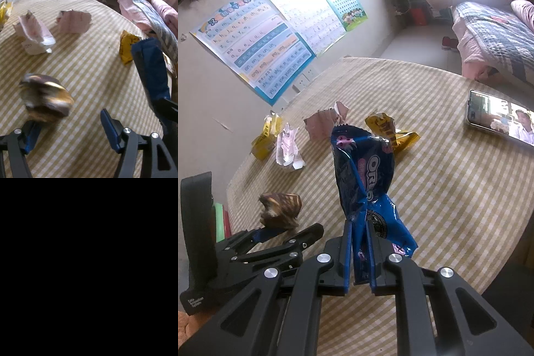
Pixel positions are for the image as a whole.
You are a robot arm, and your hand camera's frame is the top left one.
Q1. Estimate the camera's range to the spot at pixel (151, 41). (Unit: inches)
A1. Seen from the camera, the spot at pixel (151, 41) lies at a depth of 3.9 inches.

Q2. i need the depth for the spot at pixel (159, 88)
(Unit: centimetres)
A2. The estimated depth of the spot at pixel (159, 88) from the camera is 10.6 centimetres.

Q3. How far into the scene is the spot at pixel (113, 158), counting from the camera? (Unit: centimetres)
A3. Seen from the camera, the spot at pixel (113, 158) lies at a depth of 12.6 centimetres.

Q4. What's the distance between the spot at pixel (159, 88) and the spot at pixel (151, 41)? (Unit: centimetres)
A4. The real-world distance between the spot at pixel (159, 88) and the spot at pixel (151, 41) is approximately 5.7 centimetres.

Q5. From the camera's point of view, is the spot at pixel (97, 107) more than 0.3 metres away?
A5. No

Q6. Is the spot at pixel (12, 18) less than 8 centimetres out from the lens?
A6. No

